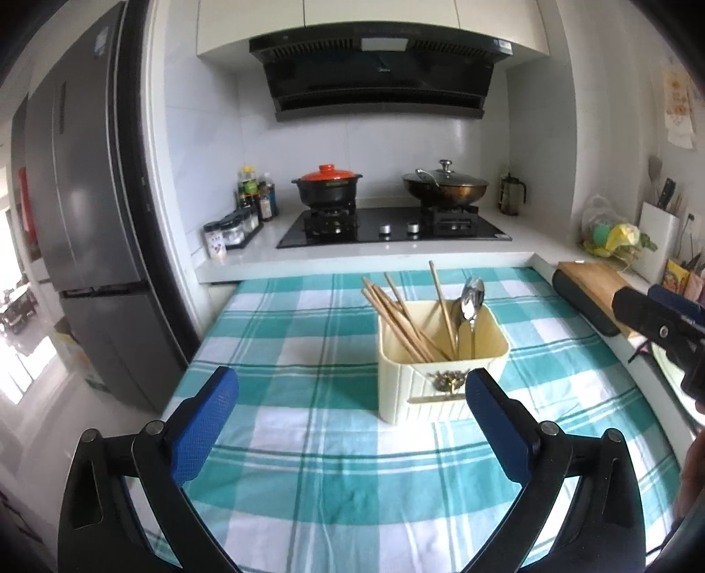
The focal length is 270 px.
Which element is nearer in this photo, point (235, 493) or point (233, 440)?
point (235, 493)

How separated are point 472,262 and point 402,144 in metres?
0.681

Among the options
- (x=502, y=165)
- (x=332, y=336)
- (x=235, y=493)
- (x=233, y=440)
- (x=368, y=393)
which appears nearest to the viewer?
(x=235, y=493)

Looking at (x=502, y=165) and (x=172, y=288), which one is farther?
(x=502, y=165)

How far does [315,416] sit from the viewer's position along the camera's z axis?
1.205 feet

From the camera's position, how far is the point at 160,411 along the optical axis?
1.062 metres

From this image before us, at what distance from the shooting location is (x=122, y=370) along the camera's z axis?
93.4cm

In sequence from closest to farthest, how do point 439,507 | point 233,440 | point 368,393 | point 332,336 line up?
point 439,507 → point 233,440 → point 368,393 → point 332,336

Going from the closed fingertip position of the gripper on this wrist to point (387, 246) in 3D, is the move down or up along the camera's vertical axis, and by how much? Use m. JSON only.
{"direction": "up", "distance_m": 0.164}

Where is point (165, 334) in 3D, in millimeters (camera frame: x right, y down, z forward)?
(-645, 148, 786)

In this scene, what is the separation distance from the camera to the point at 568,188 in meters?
0.682

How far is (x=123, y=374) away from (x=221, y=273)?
2.967 feet

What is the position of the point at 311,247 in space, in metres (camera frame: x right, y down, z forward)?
(-0.114, -0.133, 0.796)

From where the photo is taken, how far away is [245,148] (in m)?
1.064

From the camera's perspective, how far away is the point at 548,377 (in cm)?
36.9

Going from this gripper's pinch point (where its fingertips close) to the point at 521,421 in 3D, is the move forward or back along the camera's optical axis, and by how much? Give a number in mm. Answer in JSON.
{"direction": "back", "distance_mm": 62}

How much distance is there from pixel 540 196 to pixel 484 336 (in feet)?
2.971

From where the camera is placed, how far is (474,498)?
23.1 cm

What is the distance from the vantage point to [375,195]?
1.183m

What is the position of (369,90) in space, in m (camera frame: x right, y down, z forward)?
(0.077, -0.785, 0.851)

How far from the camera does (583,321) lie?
1.545ft

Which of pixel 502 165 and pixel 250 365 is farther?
pixel 502 165

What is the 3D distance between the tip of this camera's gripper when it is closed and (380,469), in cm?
24.8

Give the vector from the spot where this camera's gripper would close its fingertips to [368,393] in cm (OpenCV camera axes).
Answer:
(2.8, 12.3, 26.9)

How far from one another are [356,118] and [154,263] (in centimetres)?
97.3

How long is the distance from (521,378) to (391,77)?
1055 millimetres

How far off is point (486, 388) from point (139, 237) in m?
0.865
